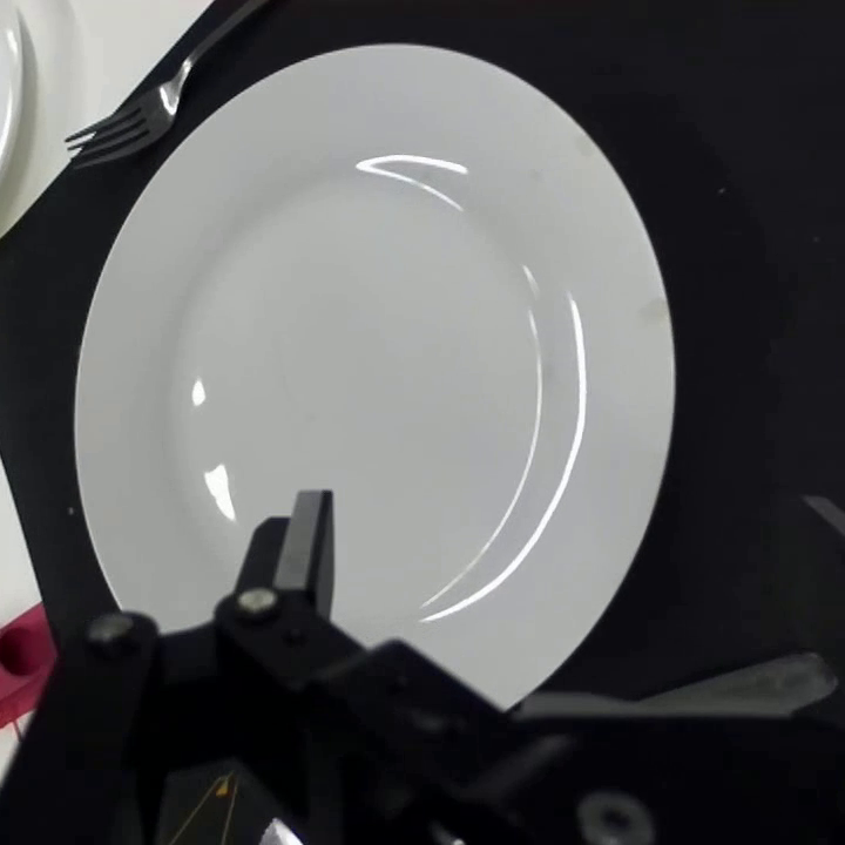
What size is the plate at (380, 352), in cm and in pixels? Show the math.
Real size: about 18.1 cm
Edge pixels: (338, 568), (449, 52)
Size in pixels = sqrt((449 - 338)^2 + (568 - 52)^2) = 528 px
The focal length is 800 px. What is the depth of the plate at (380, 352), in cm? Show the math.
Distance = focal length * real size / size in pixels = 800 * 18.1 / 528 = 27.4 cm
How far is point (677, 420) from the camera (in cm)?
24.0
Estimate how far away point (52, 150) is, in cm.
41.0
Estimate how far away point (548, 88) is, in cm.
27.1
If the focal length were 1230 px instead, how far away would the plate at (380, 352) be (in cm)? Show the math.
Distance = focal length * real size / size in pixels = 1230 * 18.1 / 528 = 42.2 cm
